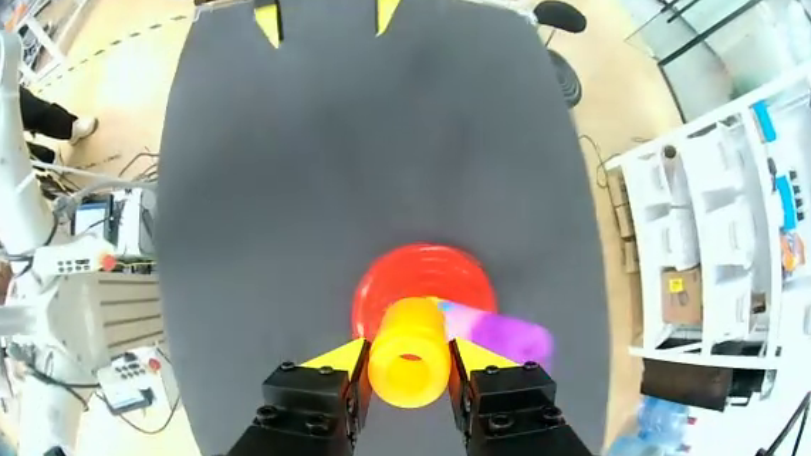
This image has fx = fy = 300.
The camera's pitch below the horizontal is 76 deg.
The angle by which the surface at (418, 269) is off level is 4 deg.
